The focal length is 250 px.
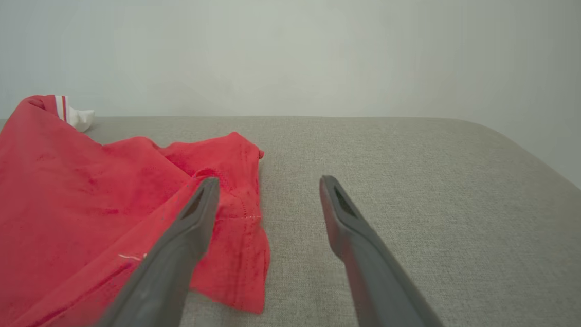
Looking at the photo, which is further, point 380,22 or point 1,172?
point 380,22

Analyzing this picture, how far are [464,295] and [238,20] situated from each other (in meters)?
0.547

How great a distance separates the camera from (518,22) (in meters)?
0.483

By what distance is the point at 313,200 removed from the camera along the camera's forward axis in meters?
0.231

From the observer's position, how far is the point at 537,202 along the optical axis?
0.242 metres

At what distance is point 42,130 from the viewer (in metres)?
0.253

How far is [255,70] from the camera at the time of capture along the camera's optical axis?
0.548 meters

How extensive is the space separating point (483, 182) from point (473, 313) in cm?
16.0

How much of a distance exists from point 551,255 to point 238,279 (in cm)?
23.9

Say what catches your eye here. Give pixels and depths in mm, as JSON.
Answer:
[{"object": "hem", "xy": [229, 220], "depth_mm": 165}]

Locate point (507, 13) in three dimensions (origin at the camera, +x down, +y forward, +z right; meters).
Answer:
(-0.282, 0.478, 0.407)

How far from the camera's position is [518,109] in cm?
56.3

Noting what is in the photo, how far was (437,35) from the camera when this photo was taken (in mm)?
505

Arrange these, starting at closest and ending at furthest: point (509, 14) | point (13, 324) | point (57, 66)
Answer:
point (13, 324) → point (509, 14) → point (57, 66)

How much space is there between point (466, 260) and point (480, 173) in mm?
140

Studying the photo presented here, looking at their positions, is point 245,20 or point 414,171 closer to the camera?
point 414,171

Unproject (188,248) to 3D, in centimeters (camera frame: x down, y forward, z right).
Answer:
(2.7, 7.8, -3.2)

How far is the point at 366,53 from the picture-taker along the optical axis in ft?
1.724
